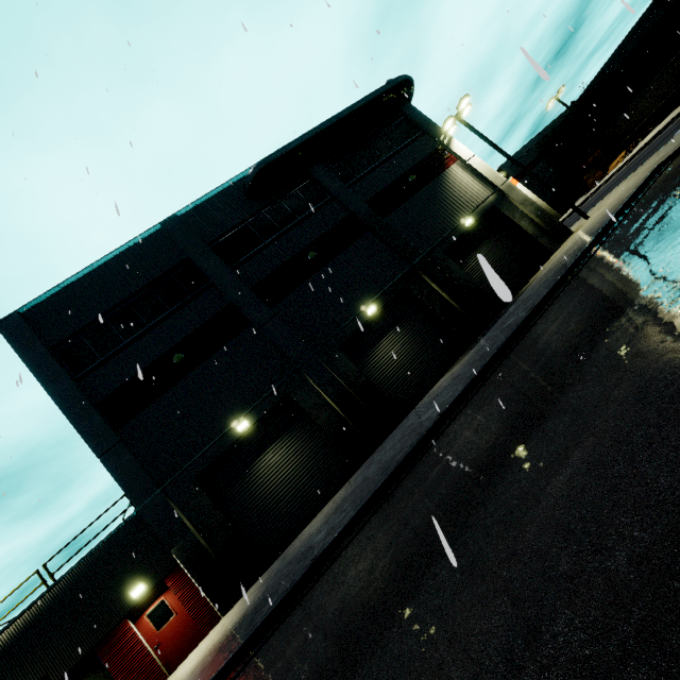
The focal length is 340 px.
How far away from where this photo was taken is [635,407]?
3.75 metres

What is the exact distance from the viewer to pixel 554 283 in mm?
11797

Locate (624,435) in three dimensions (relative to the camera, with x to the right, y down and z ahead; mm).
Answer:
(2968, 993, 3551)

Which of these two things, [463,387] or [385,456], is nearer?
[463,387]

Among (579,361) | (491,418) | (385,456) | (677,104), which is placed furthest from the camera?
(677,104)

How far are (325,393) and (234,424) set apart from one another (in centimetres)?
399

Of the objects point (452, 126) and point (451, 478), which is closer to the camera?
point (451, 478)

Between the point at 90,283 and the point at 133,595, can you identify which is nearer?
the point at 133,595

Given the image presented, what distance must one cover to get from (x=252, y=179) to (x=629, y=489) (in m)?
18.7

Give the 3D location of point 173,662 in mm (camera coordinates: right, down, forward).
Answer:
(-5655, 10966, 11562)

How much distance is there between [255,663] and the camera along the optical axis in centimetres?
680

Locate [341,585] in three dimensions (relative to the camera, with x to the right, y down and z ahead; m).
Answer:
(0.03, 4.65, 6.42)

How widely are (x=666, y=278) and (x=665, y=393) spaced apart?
133 inches

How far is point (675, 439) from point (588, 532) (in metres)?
1.13

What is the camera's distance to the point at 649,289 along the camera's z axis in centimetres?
589

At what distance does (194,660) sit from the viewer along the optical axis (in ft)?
33.2

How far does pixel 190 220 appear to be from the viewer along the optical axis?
17281 mm

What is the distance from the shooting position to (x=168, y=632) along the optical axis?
1181cm

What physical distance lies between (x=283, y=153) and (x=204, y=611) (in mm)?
20227

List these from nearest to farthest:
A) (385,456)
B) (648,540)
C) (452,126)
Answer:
1. (648,540)
2. (385,456)
3. (452,126)

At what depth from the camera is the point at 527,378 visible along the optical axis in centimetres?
726

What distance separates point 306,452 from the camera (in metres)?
14.5

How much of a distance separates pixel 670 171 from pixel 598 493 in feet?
51.1
